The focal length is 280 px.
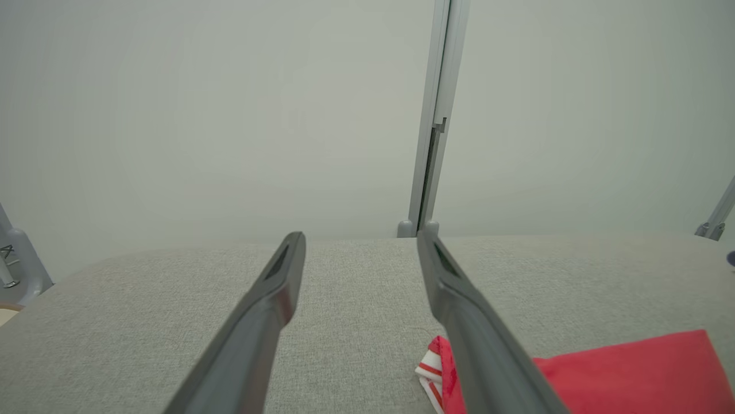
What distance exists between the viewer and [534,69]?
2.078 ft

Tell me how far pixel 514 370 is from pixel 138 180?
0.82 m

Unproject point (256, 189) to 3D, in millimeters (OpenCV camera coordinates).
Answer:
(-271, -75, 689)

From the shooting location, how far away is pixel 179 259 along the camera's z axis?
0.37m

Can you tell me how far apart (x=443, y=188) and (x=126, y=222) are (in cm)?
81.1

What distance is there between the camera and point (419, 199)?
0.76 meters

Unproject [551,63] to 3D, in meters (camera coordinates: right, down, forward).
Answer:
(0.423, -0.359, 0.630)

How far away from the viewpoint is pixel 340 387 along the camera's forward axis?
0.21 metres

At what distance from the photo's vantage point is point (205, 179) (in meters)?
0.66

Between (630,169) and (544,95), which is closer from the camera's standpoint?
(544,95)

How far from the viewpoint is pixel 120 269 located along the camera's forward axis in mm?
346

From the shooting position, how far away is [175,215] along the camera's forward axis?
0.69m

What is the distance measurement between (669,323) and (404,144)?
1.797 feet

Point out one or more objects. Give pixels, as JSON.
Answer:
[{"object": "garment", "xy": [621, 367]}]

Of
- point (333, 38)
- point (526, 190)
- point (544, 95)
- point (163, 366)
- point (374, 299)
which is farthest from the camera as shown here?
point (526, 190)

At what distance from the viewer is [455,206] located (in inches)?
30.60

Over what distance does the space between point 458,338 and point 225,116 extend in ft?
2.23

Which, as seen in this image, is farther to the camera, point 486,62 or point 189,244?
point 189,244
